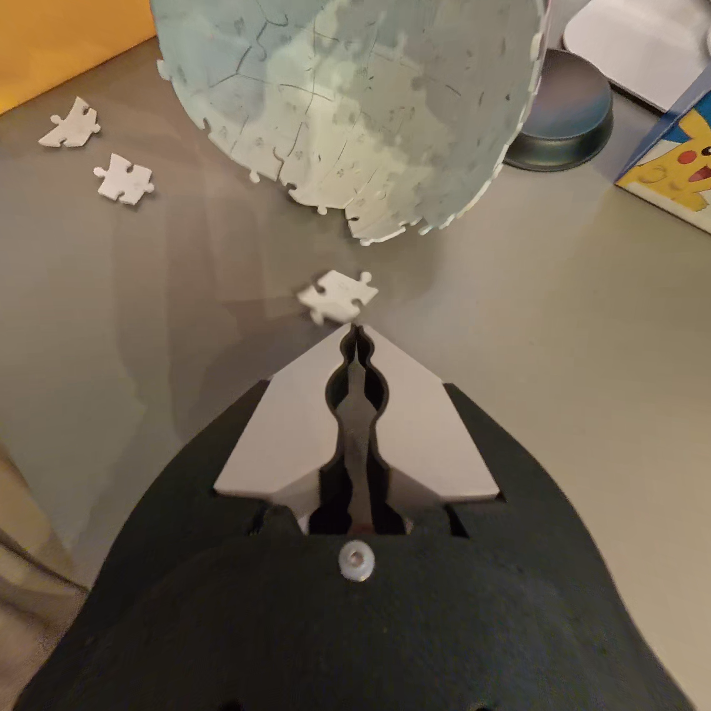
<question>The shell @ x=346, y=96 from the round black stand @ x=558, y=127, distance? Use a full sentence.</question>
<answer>The actual distance between the shell @ x=346, y=96 and the round black stand @ x=558, y=127 is close to 0.123 meters.</answer>
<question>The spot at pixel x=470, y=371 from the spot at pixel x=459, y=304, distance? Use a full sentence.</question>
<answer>The actual distance between the spot at pixel x=470, y=371 and the spot at pixel x=459, y=304 is close to 0.036 meters.</answer>
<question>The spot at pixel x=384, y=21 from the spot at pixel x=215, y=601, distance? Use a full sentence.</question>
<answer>The actual distance between the spot at pixel x=384, y=21 and the spot at pixel x=215, y=601 is close to 0.206 meters.</answer>
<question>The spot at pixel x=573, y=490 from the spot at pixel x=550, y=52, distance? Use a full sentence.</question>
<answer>The actual distance between the spot at pixel x=573, y=490 and the spot at pixel x=550, y=52 is close to 0.257 meters.</answer>
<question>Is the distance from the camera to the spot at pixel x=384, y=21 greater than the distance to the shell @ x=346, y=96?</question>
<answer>no</answer>
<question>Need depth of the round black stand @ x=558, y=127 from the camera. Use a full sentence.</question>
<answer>The round black stand @ x=558, y=127 appears at a camera distance of 0.172 meters.</answer>
